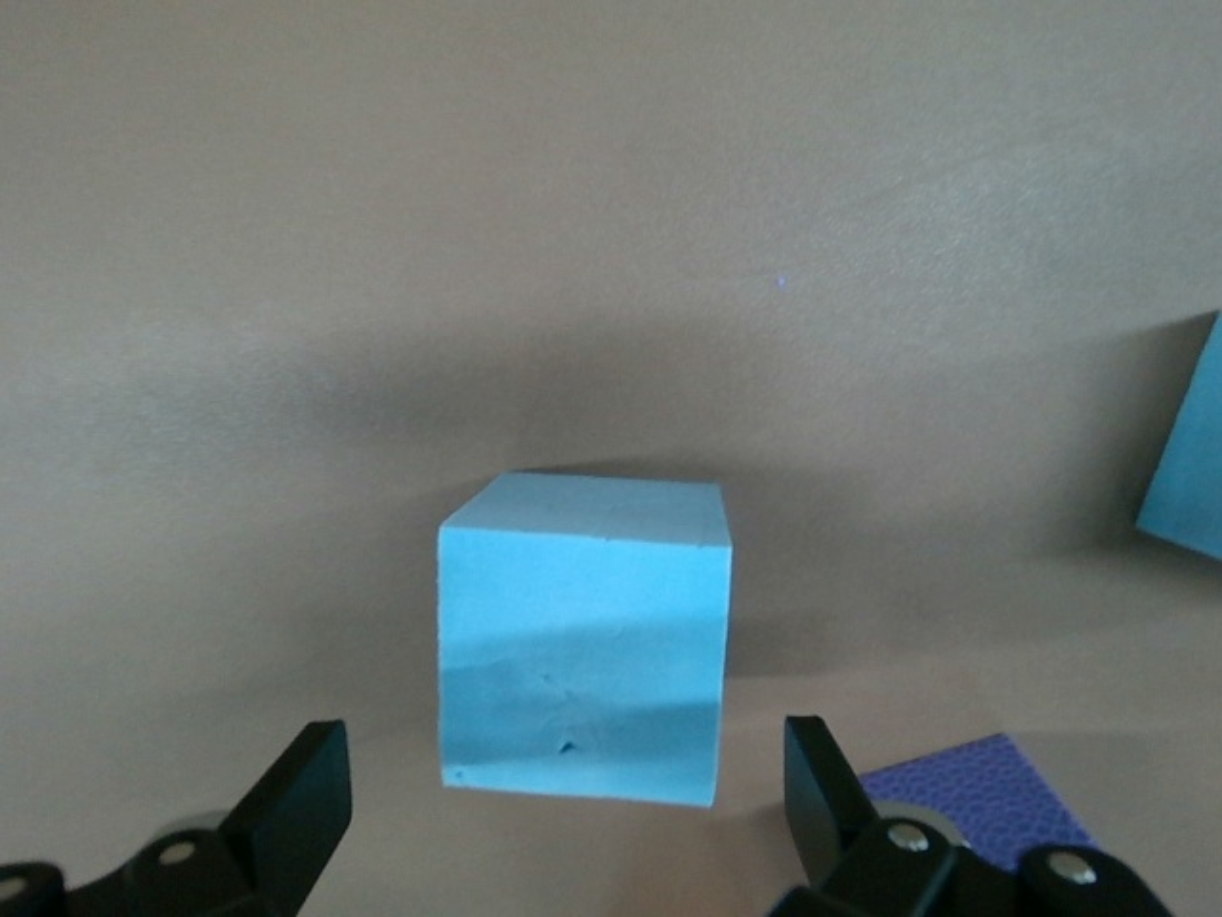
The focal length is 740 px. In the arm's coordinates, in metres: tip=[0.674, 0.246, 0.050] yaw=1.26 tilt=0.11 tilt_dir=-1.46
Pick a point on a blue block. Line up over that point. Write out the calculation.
Blue block: pixel (585, 640)
Going straight down, the gripper lands at: (567, 730)
Error right in the image ≈ 0.007 m
Error up in the image ≈ 0.027 m
Image right, in the arm's axes = (cos(yaw), sin(yaw)) = (cos(1.26), sin(1.26)) = (0.306, 0.952)
Image up, in the arm's axes = (-sin(yaw), cos(yaw)) = (-0.952, 0.306)
Move = error right · image right + error up · image up = 0.007 · (0.306, 0.952) + 0.027 · (-0.952, 0.306) = (-0.024, 0.015) m
Goal = tip + move = (0.674, 0.246) + (-0.024, 0.015) = (0.650, 0.261) m
Length of the move = √((-0.024)² + 0.015²) = 0.028 m
Lined up to begin with (within 0.02 m)? 0.028 ≥ 0.02, so no
